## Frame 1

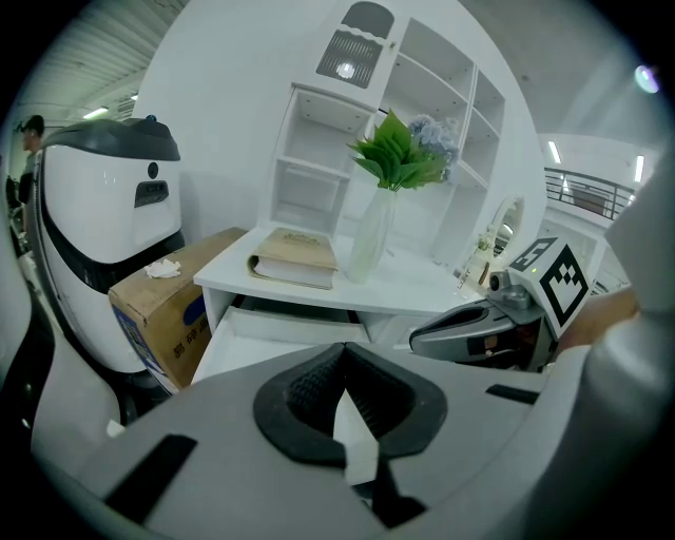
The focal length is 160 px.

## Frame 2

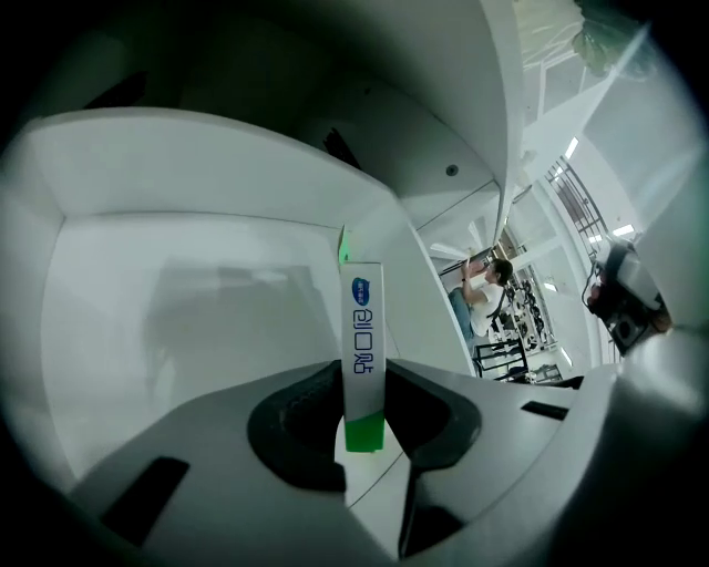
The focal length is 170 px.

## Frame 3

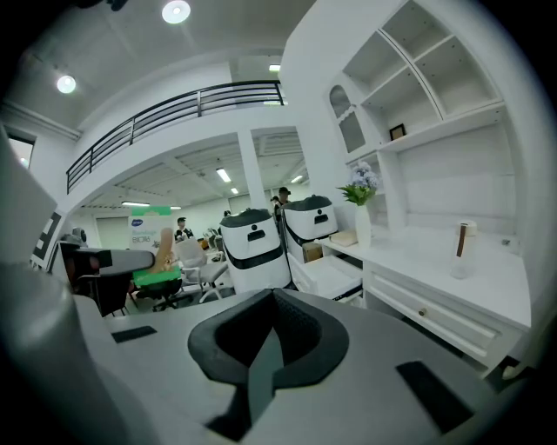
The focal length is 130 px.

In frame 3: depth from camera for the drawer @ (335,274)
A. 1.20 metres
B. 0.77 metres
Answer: B
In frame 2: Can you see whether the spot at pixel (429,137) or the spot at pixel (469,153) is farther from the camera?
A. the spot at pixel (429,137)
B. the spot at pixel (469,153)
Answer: A
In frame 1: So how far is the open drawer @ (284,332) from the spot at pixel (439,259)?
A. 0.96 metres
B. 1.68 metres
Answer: A
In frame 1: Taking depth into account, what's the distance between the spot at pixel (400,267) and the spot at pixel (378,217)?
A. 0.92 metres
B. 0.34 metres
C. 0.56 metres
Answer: B
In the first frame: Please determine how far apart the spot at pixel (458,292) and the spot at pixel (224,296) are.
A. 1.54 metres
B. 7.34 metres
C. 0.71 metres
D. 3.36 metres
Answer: C
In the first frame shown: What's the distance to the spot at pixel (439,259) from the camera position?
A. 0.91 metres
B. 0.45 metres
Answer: A
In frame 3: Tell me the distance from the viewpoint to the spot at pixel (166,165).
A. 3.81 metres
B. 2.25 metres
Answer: B
